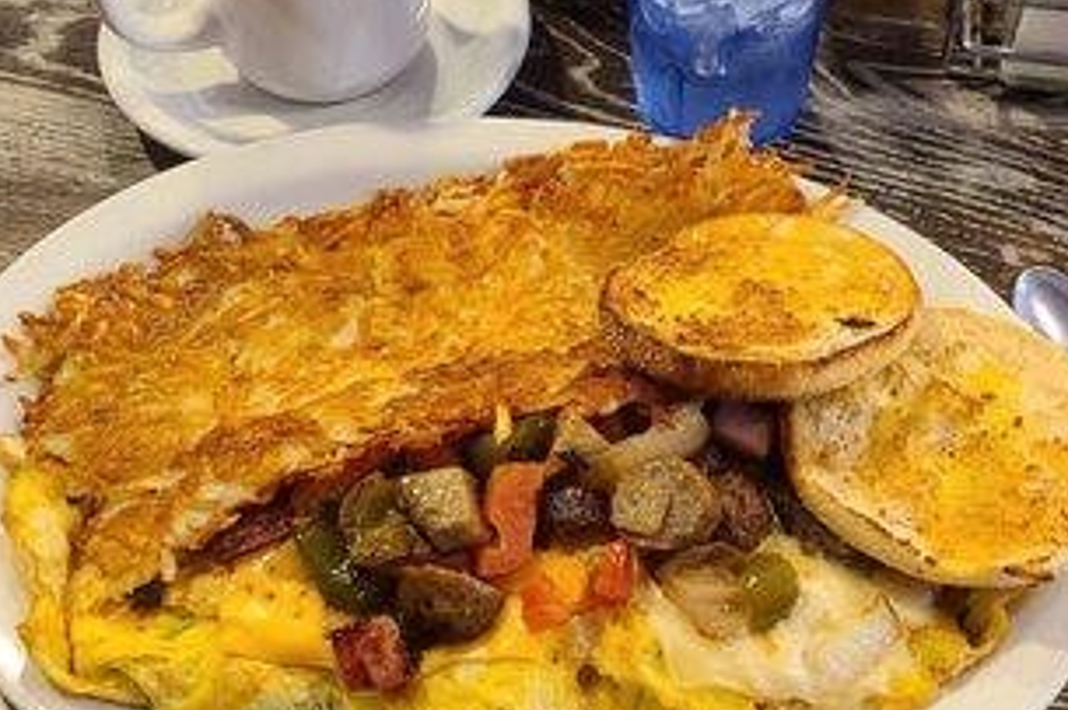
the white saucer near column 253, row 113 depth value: 76.3 centimeters
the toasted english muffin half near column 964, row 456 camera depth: 61.3 centimeters
